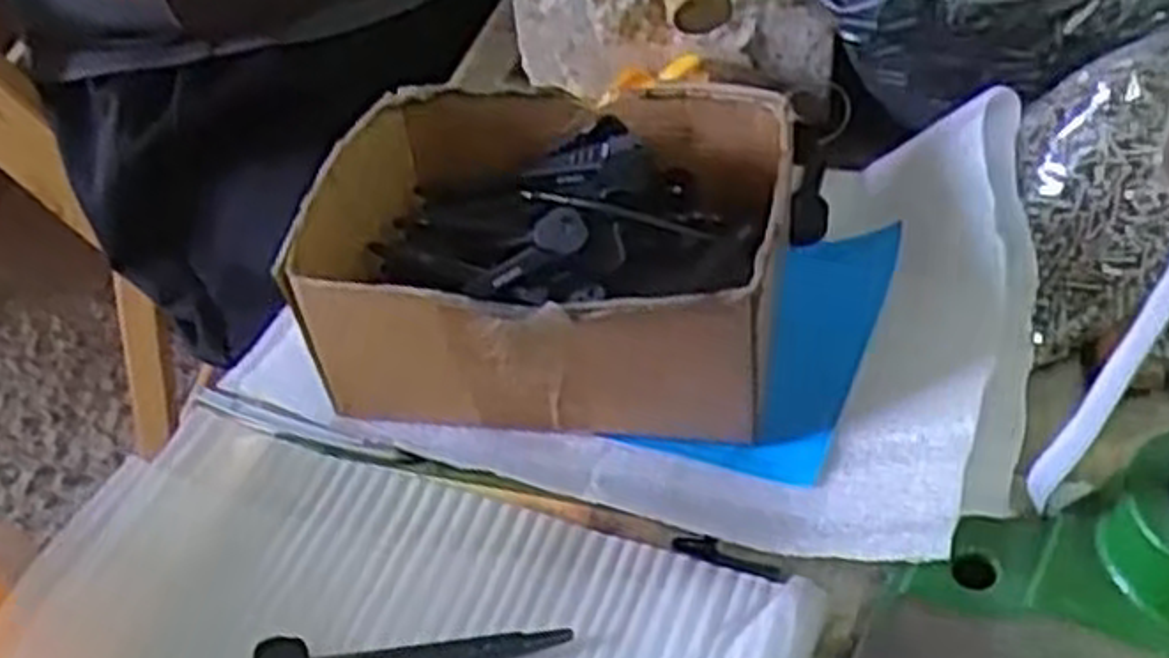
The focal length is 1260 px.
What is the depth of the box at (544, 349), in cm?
46.5
